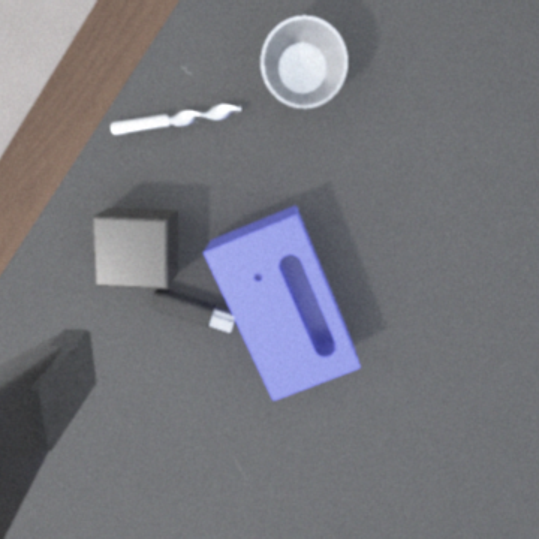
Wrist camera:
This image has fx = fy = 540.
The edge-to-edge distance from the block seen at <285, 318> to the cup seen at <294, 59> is 2 in.
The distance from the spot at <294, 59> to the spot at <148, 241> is 5 in.
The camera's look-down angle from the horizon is 74°.
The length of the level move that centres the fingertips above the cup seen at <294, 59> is 3 in.
